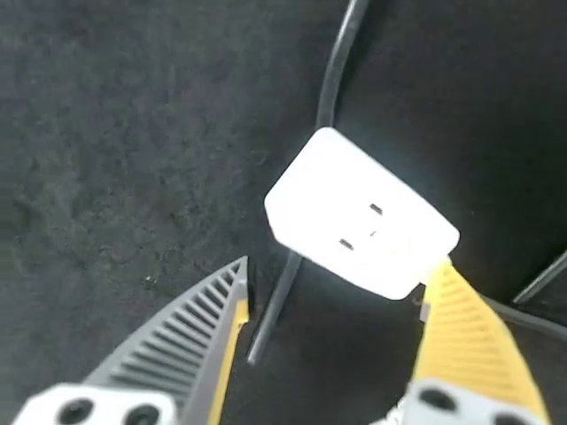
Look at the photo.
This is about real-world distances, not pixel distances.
Report the point-to-point distance between pixel (345, 121) and pixel (21, 324). Reply in plain English.
Answer:
Approximately 135 millimetres.
I'd like to know the distance between pixel (537, 265) and pixel (449, 121). Reply in plain English.
Answer:
The distance is about 63 millimetres.
Estimate the distance between the camera and pixel (21, 324). Reply in plain English.
Answer:
I'd say 148 millimetres.
Camera distance of pixel (405, 341)? Reply in plain English.
Answer:
Approximately 153 millimetres.
Which lies at the greater depth: pixel (345, 121) or pixel (537, 265)? Reply in plain English.
Answer:
Pixel (537, 265), by depth.
camera to pixel (234, 216) distance pls
Reply in plain English.
Answer:
131 millimetres.
